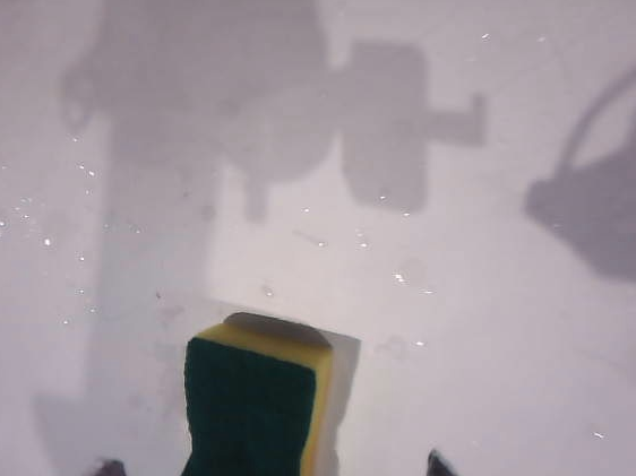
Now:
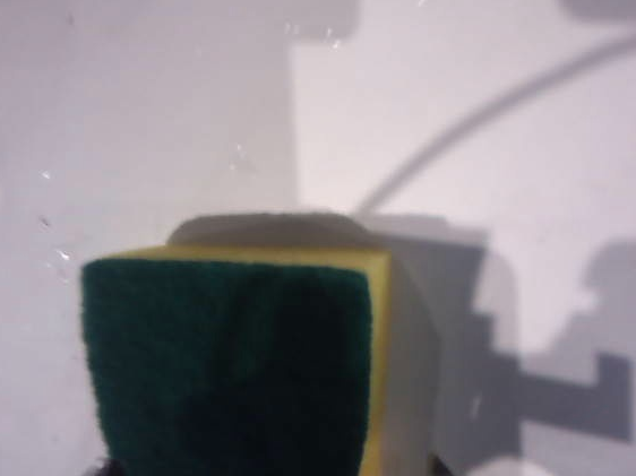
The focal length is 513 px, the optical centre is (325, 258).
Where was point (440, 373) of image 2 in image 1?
[348, 408]
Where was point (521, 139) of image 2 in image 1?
[394, 311]
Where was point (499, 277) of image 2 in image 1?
[379, 370]
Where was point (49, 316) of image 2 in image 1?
[154, 344]
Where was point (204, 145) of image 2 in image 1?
[248, 277]
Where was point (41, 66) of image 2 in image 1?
[165, 215]
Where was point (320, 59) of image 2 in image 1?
[310, 251]
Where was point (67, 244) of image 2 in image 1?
[169, 310]
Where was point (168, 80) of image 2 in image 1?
[234, 241]
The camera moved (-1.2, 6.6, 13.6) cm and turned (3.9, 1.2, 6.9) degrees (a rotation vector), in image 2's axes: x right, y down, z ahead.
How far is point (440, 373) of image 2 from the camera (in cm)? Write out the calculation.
Same point in image 1: (348, 408)
Lens distortion: small
Corrected for the turn = (348, 408) rotated by (-3.9, -1.2, -6.9) degrees = (358, 443)
Shift in x = 358 − 440 = -82 px
Pixels from centre = 358 − 325 = 33 px
Depth = (focal length × move right − pixels from centre × move ahead) ÷ shift = (513 × (-1.2) − 33 × 13.6) ÷ (-82) = (-615.6 − 448.8) ÷ (-82) = -1064.4 ÷ (-82) = 13.0 cm
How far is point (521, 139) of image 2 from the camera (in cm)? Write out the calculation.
Same point in image 1: (394, 311)
Lens distortion: small
Corrected for the turn = (394, 311) rotated by (-3.9, -1.2, -6.9) degrees = (392, 338)
Shift in y = 338 − 139 = 199 px
Pixels from centre = 338 − 258 = 80 px
Depth = (focal length × move down − pixels from centre × move ahead) ÷ shift = (513 × 6.6 − 80 × 13.6) ÷ 199 = (3385.8 − 1088) ÷ 199 = 2297.8 ÷ 199 = 11.5 cm
